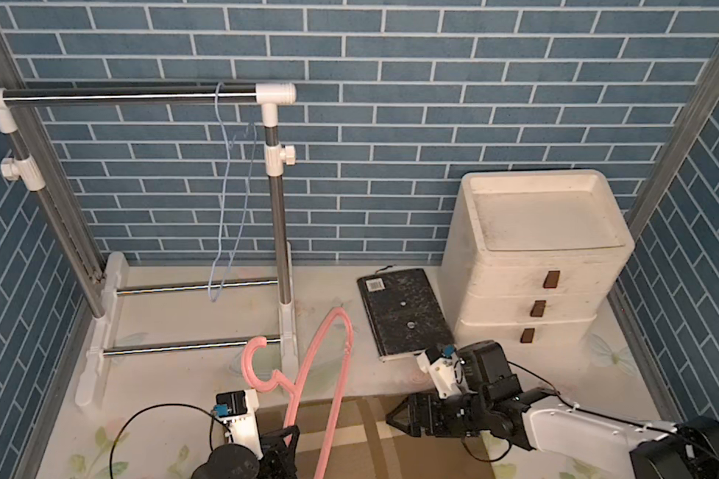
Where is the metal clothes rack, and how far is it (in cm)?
(104, 286), 113.2 cm
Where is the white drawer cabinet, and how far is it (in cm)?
(533, 257), 90.4 cm
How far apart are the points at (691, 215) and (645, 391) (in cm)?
33.9
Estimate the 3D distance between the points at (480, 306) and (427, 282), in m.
0.200
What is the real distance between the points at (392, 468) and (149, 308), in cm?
61.0
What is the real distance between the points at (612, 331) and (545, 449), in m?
0.593
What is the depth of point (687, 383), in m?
1.029
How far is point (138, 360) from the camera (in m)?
1.067
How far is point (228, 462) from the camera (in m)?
0.596
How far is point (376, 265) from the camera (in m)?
1.249
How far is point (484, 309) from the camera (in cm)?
100.6
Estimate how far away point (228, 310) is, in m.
1.136
